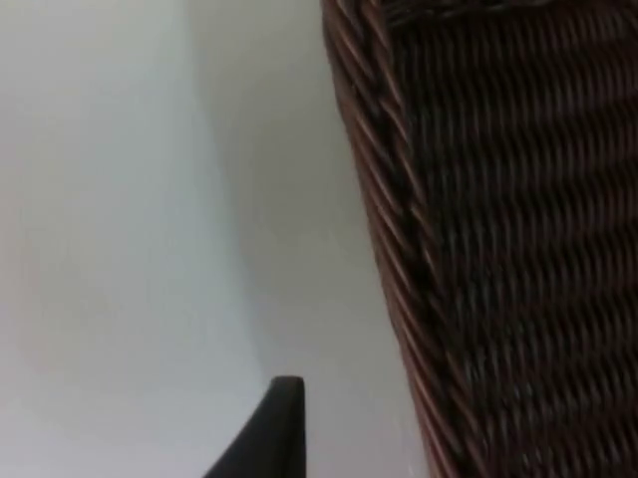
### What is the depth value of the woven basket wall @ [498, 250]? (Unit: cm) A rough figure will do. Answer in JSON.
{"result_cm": 24}

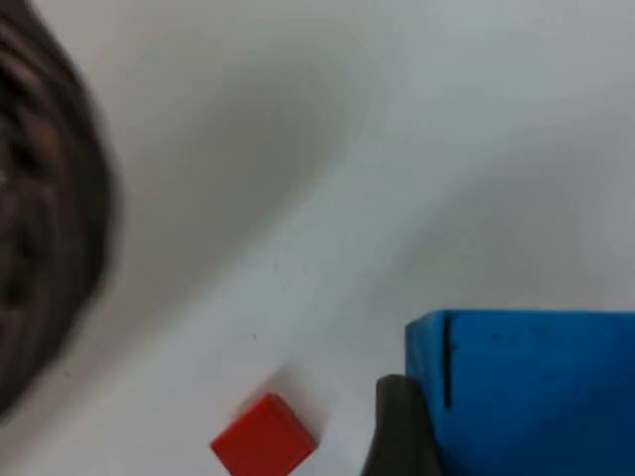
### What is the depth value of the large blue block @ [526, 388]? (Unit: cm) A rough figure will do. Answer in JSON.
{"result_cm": 9}

